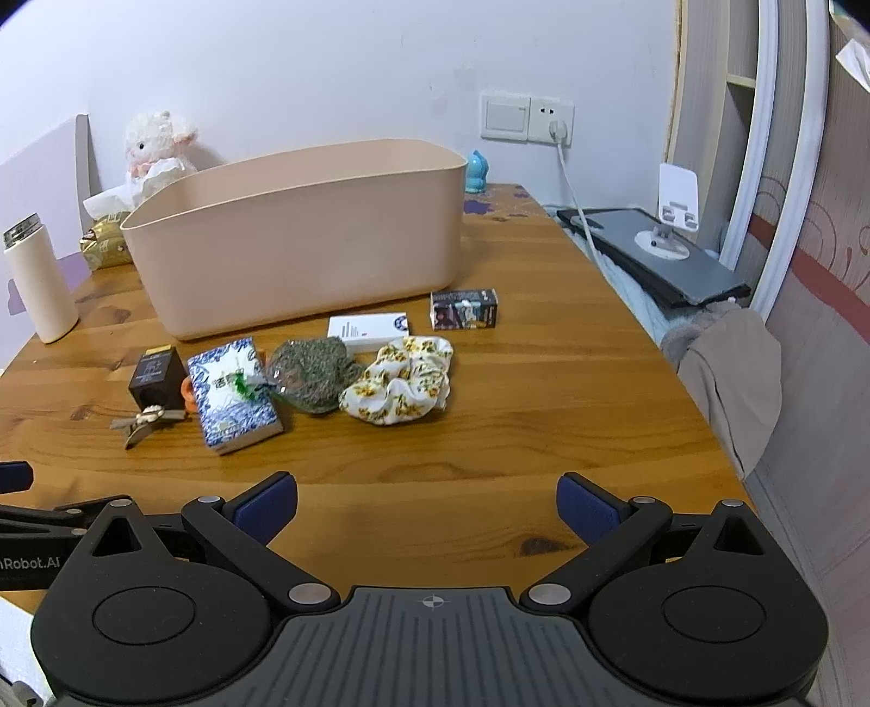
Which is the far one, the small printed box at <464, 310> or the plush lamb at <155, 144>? the plush lamb
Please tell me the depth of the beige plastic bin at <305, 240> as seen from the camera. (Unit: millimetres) 263 millimetres
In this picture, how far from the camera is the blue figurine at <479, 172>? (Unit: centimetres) 57.0 centimetres
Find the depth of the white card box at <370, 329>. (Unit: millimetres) 282 millimetres
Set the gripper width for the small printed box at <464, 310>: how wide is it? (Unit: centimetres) 3.0 centimetres
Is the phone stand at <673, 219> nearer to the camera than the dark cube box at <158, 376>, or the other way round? the dark cube box
